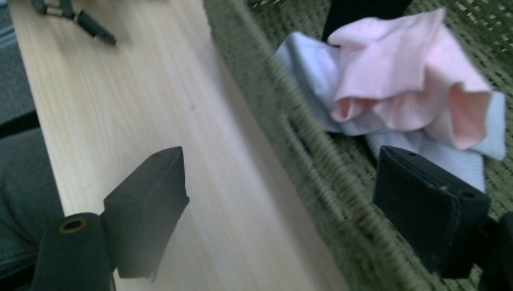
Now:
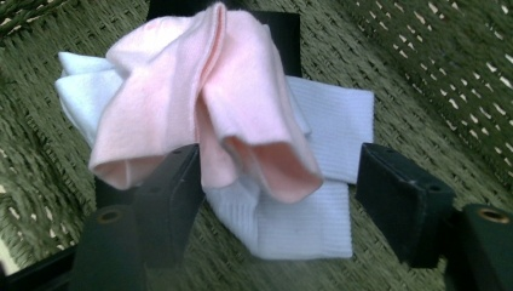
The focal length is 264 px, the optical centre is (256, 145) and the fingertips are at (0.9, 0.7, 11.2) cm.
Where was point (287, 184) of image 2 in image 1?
[470, 130]
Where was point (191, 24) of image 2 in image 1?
[397, 24]
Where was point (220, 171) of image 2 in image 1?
[413, 118]
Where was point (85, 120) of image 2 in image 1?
[315, 75]
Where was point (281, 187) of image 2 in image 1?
[464, 132]
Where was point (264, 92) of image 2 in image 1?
[469, 64]
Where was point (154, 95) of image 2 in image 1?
[382, 61]
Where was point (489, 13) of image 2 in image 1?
out of view
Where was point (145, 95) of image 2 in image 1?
[377, 60]
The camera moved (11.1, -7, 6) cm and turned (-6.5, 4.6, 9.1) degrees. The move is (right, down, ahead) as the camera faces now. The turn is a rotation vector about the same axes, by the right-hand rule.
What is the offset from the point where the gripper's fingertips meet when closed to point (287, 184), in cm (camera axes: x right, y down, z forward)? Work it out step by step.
In image 1: (470, 130)
Lens distortion: small
Without the rotation = (470, 130) rotated by (6.5, -4.6, -9.1) degrees = (434, 71)
Shift in x = 434 - 287 = 147 px
Pixels from centre = 434 - 256 = 178 px
Depth = (focal length · move right - pixels from centre · move ahead) / shift = (264 · 11.1 - 178 · 6) / 147 = (2930.4 - 1068) / 147 = 1862.4 / 147 = 12.7 cm
Right of the camera = (x - centre x) · depth / focal length = (287 - 256) · 12.7 / 264 = 1.5 cm
Down from the camera = (y - centre y) · depth / focal length = (184 - 145) · 12.7 / 264 = 1.9 cm
Offset = (right, down, depth) - fingertips = (1.5, 1.9, 12.7) - (0.9, 0.7, 11.2) = (0.6, 1.2, 1.5) cm
Is that point where the fingertips would close? maybe
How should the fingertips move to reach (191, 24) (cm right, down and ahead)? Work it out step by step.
In image 1: (397, 24)
Lens distortion: small
Without the rotation = (397, 24) rotated by (6.5, -4.6, -9.1) degrees = (355, -29)
Shift in x = 355 - 191 = 164 px
Pixels from centre = 355 - 256 = 99 px
Depth = (focal length · move right - pixels from centre · move ahead) / shift = (264 · 11.1 - 99 · 6) / 164 = (2930.4 - 594) / 164 = 2336.4 / 164 = 14.2 cm
Right of the camera = (x - centre x) · depth / focal length = (191 - 256) · 14.2 / 264 = -3.5 cm
Down from the camera = (y - centre y) · depth / focal length = (24 - 145) · 14.2 / 264 = -6.5 cm
Offset = (right, down, depth) - fingertips = (-3.5, -6.5, 14.2) - (0.9, 0.7, 11.2) = (-4.4, -7.2, 3.0) cm
Is that point where the fingertips would close? no
